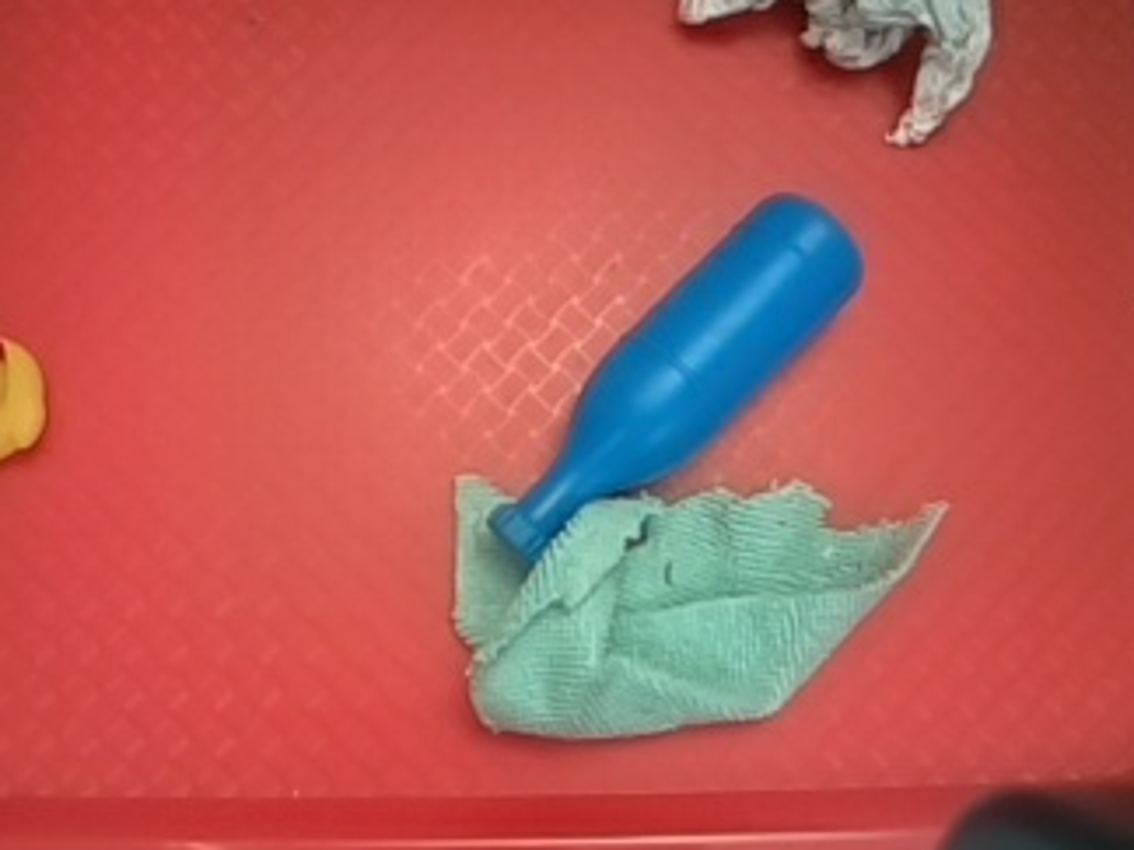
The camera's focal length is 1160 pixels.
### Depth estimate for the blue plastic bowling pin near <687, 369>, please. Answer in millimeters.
277

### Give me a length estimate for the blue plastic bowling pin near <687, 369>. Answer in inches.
4.5

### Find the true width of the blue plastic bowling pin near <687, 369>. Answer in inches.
1.3

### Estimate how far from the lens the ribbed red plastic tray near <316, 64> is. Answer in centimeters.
31.3

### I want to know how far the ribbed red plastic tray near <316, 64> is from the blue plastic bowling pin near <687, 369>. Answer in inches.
5.3

